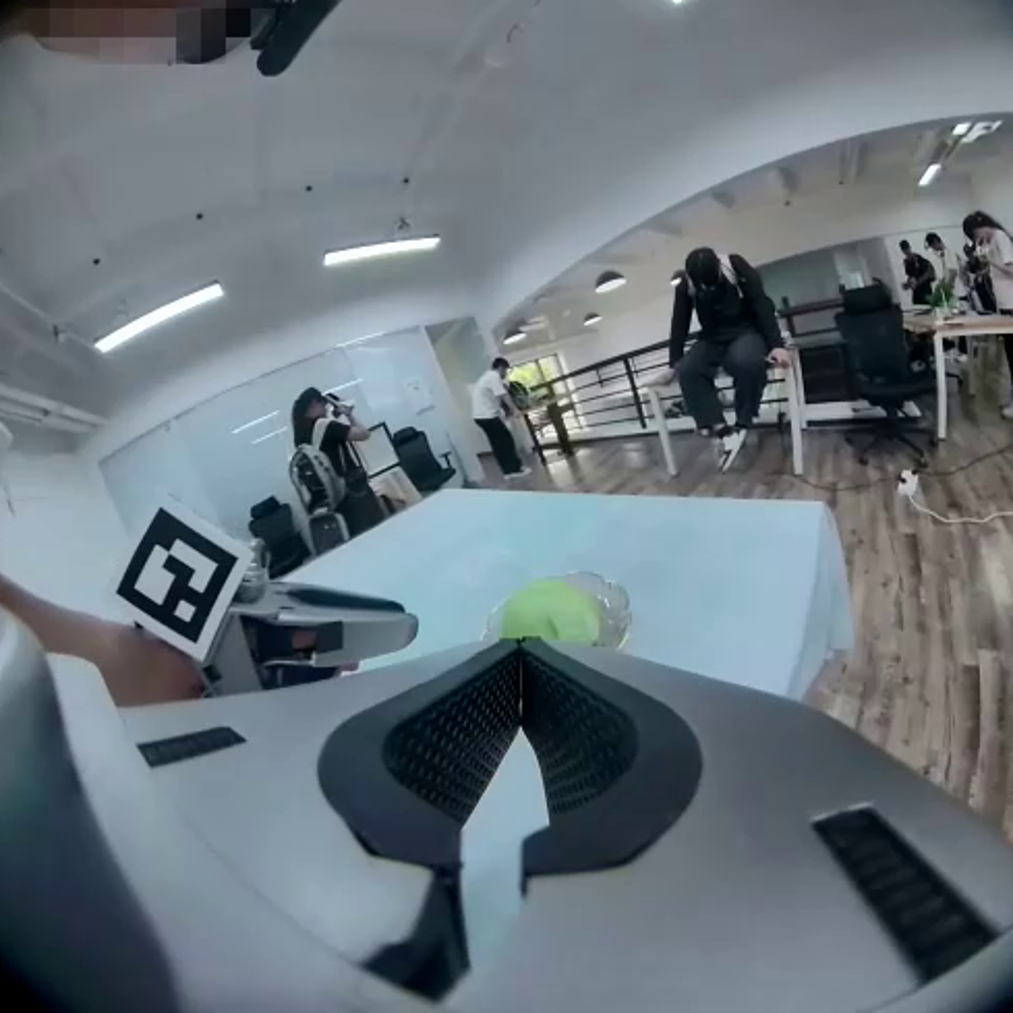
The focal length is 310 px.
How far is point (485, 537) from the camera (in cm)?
64.6
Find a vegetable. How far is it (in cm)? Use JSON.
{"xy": [541, 614], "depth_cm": 28.5}
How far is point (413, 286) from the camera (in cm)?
356.1
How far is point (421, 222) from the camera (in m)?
2.990
